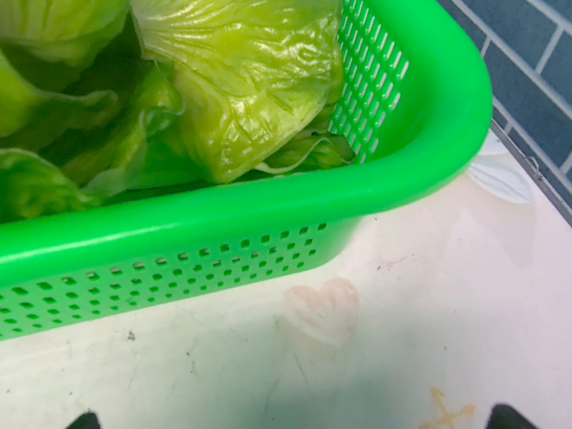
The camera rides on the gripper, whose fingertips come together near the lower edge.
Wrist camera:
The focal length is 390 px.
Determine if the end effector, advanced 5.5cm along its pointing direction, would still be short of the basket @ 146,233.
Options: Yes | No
No
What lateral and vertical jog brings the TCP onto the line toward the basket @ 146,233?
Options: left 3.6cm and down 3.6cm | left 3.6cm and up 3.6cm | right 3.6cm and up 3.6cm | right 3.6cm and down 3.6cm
left 3.6cm and up 3.6cm
